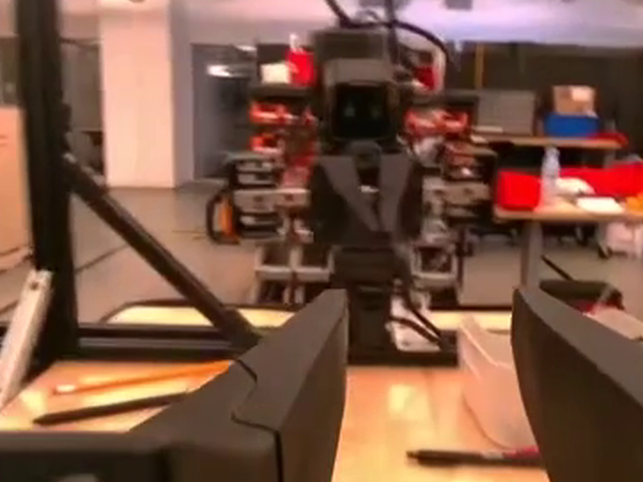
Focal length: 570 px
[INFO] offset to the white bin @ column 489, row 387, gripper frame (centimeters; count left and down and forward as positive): -9.3, +26.8, +32.8
